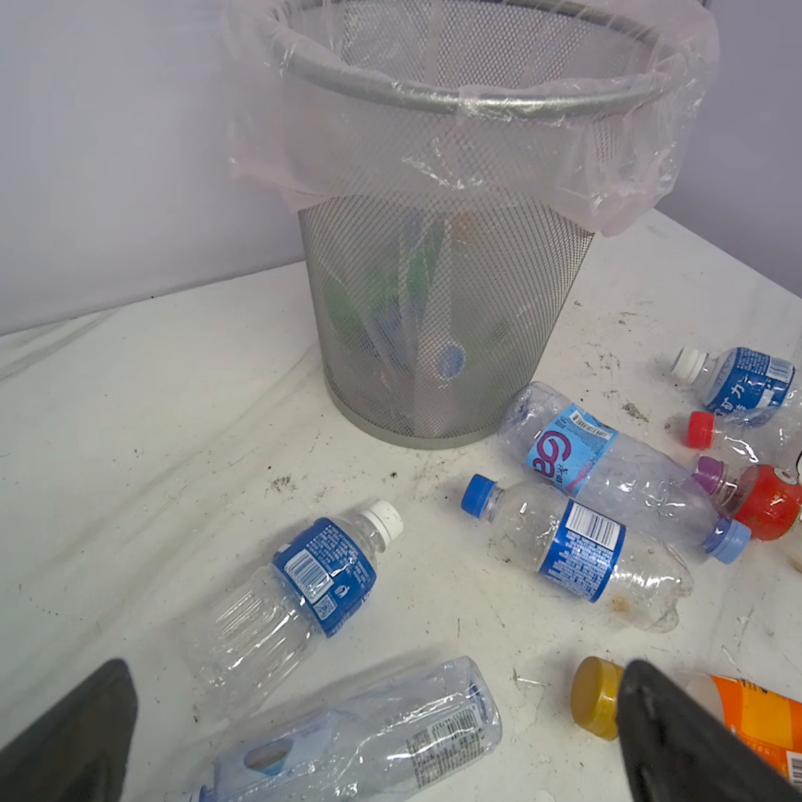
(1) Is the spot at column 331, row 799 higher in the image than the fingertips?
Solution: no
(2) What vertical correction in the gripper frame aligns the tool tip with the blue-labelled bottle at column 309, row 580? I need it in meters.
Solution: 0.137 m down
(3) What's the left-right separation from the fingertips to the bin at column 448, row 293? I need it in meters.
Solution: 0.049 m to the right
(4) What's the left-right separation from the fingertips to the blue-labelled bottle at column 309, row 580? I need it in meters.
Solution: 0.043 m to the left
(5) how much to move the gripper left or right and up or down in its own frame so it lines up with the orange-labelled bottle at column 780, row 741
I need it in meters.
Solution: 0.238 m to the right, 0.198 m down
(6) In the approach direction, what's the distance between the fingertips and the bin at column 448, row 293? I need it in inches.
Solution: 10.1 in
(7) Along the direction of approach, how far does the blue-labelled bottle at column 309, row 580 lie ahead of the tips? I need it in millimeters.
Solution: 169 mm
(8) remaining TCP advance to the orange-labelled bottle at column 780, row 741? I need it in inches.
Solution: 4.2 in
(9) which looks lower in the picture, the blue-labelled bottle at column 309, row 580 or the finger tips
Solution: the finger tips
